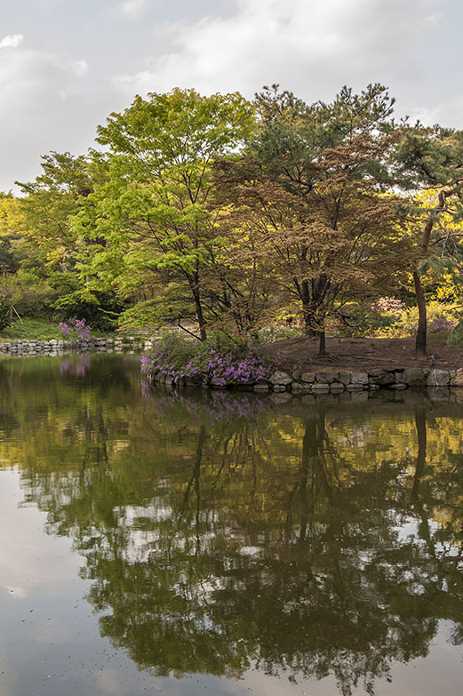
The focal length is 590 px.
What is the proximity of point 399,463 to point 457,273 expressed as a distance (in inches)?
342

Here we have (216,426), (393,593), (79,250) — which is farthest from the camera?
(79,250)

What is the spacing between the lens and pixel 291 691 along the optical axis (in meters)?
3.13

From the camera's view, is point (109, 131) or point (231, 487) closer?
point (231, 487)

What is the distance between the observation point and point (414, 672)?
3.29 meters

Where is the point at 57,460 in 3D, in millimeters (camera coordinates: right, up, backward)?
(-2299, -1488, -7887)

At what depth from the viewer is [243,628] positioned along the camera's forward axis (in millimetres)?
3689

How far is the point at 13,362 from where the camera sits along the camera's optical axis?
23.1 meters

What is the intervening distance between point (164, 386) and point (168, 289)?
2611mm

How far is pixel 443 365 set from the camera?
15.3 metres

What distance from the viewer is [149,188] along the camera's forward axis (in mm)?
14294

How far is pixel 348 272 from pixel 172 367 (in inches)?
210

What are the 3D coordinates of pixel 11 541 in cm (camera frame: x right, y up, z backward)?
(-192, -169, -524)

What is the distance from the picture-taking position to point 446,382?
48.8 feet

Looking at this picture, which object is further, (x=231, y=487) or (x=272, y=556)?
(x=231, y=487)

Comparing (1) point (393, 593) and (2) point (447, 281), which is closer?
(1) point (393, 593)

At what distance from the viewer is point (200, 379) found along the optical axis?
15.4 meters

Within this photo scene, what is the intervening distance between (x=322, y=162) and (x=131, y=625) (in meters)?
11.8

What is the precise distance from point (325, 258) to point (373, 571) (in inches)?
404

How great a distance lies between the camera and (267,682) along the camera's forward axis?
3.21m

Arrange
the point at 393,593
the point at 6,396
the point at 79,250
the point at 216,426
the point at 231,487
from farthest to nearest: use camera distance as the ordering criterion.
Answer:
the point at 79,250
the point at 6,396
the point at 216,426
the point at 231,487
the point at 393,593

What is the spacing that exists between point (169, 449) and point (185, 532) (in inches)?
126

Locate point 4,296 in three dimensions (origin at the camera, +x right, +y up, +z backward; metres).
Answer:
(-11.77, 2.69, -30.92)
